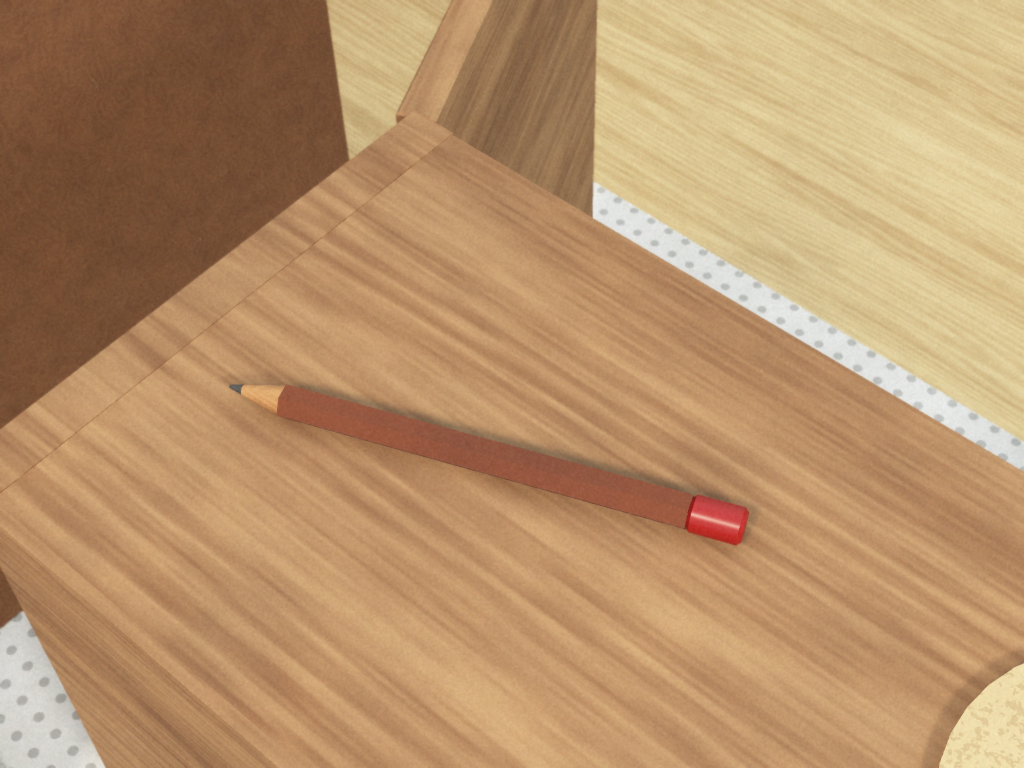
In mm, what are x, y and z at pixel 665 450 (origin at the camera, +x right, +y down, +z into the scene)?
(42, 18, 436)

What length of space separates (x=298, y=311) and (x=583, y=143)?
0.345 m

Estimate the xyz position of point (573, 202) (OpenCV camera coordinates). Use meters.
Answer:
(0.031, -0.090, 0.793)

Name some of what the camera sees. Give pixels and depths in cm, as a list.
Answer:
- pencil (505, 461): 42.3 cm

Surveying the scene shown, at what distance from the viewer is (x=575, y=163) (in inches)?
30.58

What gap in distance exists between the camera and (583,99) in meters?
0.763

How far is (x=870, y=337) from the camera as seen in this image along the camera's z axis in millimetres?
1707

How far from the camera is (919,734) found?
0.382 metres

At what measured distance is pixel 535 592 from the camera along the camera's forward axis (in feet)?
1.341

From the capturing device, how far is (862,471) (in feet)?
1.410

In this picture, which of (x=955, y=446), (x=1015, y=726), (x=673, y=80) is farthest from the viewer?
(x=673, y=80)

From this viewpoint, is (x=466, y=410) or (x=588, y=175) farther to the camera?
(x=588, y=175)

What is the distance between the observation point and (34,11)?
866 millimetres

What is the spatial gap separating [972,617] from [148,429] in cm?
22.7

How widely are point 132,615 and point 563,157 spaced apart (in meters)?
0.394

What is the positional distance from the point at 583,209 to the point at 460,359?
381 mm

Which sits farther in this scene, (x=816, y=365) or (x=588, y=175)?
(x=588, y=175)

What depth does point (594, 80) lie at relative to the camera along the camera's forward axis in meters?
0.780
